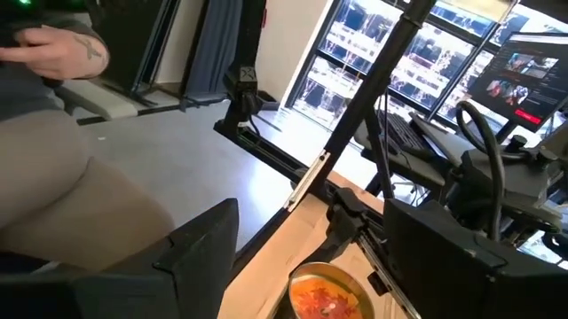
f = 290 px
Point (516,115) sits 1043mm from the camera.
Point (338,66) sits 3596mm from the camera.
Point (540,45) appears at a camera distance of 1088mm.
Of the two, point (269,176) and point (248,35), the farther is point (269,176).
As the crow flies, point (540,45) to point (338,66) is 2636mm.
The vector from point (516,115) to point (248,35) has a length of 1030mm.
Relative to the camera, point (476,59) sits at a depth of 3110mm.
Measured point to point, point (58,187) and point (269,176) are 1812mm apart.
